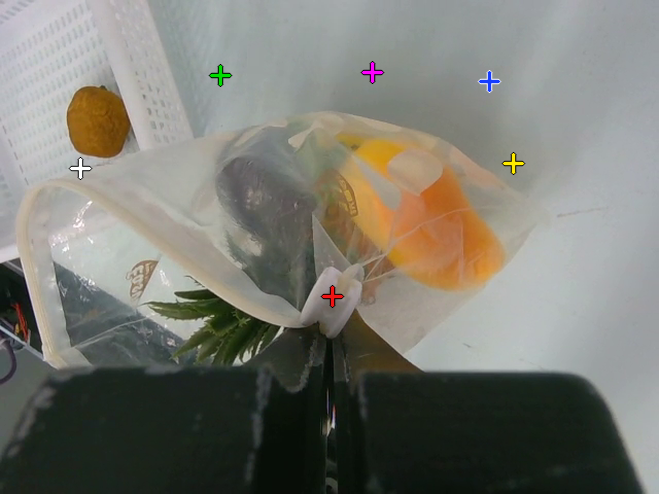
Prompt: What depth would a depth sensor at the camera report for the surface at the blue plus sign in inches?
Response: The surface at the blue plus sign lies at roughly 12.0 in from the camera.

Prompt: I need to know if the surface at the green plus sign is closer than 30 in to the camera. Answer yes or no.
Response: yes

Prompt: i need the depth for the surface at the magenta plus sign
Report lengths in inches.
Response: From where the picture was taken, the surface at the magenta plus sign is about 13.0 in away.

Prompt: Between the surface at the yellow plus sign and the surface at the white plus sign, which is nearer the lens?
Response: Comparing the surface at the white plus sign and the surface at the yellow plus sign, the smaller distance from the camera belongs to the surface at the yellow plus sign.

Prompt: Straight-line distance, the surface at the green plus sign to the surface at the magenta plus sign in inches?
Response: The estimated distance from the surface at the magenta plus sign to the surface at the green plus sign is 5.7 in.

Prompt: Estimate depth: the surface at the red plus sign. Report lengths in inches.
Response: The camera is separated from the surface at the red plus sign by 4.5 in.

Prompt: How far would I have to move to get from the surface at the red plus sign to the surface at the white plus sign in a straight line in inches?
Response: The vector from the surface at the red plus sign to the surface at the white plus sign has a length of 18.0 in.

